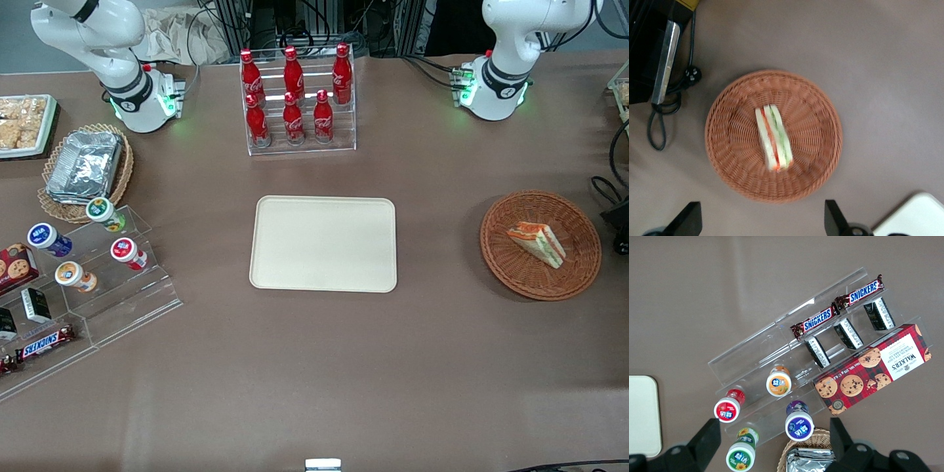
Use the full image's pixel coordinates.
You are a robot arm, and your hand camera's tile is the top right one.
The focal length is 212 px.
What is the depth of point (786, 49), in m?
0.45
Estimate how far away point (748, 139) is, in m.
0.49
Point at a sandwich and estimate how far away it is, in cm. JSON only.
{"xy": [773, 138], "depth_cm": 41.7}
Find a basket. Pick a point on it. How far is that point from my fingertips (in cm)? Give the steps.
Where the fingertips would meet: at (774, 201), depth: about 16.3 cm
Basket: at (812, 137), depth: about 48.6 cm
Ahead = object depth - fingertip depth = 48.6 - 16.3 = 32.3 cm
Right of the fingertips: about 6.4 cm
Down from the fingertips: about -4.4 cm
Total distance = sqrt(ahead^2 + right^2 + down^2) = sqrt(32.3^2 + 6.4^2 + (-4.4)^2) = 33.2 cm
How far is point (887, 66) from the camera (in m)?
0.45
